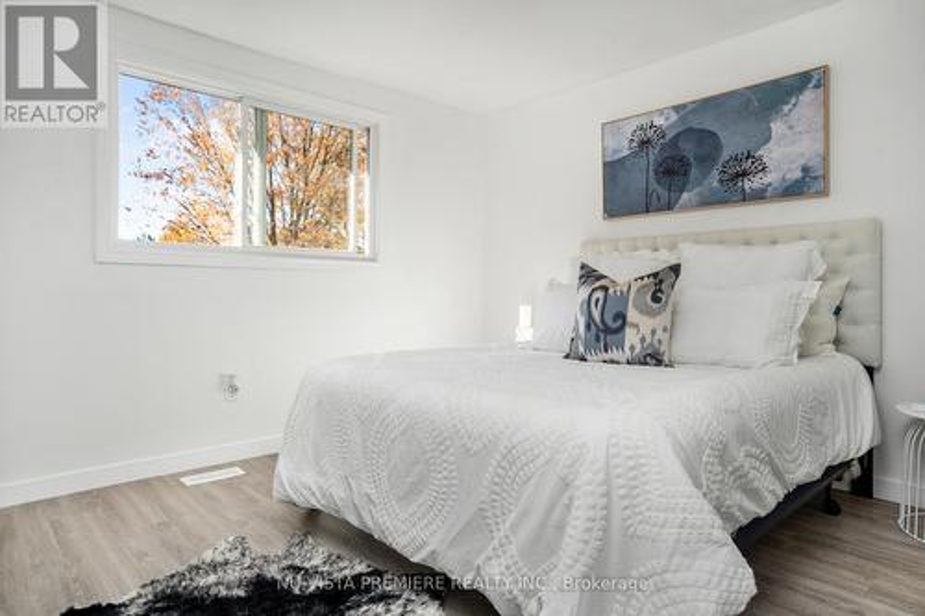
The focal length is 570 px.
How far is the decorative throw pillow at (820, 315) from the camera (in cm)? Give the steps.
Endpoints: (831, 277), (814, 355)
True span ~ 37.3 cm
Span in pixels = sqrt((831 - 814)**2 + (355 - 277)**2) = 80 px
Depth = focal length * true span / span in pixels = 570 * 37.3 / 80 = 265.8 cm
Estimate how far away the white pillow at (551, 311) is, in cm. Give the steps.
Endpoints: (558, 280), (549, 350)
True span ~ 37.8 cm
Span in pixels = sqrt((558 - 549)**2 + (350 - 280)**2) = 71 px
Depth = focal length * true span / span in pixels = 570 * 37.8 / 71 = 303.5 cm
